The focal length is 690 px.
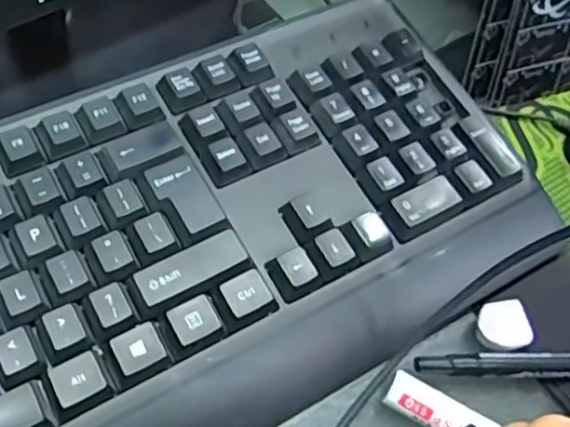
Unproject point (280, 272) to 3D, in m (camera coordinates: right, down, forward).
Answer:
(-0.003, 0.023, 0.287)

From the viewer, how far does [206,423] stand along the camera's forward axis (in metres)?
0.266

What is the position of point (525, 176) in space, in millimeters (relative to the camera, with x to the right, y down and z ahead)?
(110, -19, 343)

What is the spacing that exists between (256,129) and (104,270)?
0.096 m

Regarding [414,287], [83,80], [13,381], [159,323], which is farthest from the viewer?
[83,80]

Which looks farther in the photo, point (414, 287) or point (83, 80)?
point (83, 80)

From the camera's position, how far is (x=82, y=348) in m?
0.250

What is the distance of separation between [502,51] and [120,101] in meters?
0.207

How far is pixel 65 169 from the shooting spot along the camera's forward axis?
0.277m

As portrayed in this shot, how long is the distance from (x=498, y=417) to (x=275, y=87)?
0.554 ft

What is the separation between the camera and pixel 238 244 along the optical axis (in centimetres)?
28.5

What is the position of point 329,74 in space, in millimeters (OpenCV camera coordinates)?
(20, -67, 333)

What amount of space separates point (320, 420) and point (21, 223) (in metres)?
0.144

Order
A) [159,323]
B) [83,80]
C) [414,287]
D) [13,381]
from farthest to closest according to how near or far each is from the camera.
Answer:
1. [83,80]
2. [414,287]
3. [159,323]
4. [13,381]

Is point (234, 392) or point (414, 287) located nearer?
point (234, 392)

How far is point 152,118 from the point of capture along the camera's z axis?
301mm

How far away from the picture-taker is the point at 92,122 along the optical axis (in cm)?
29.0

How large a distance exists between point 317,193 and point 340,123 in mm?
37

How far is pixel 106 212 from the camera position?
0.274m

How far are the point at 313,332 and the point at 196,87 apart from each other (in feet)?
0.391

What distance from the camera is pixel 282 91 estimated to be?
32.2cm

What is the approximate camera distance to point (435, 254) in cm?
31.6

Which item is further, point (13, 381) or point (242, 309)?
point (242, 309)
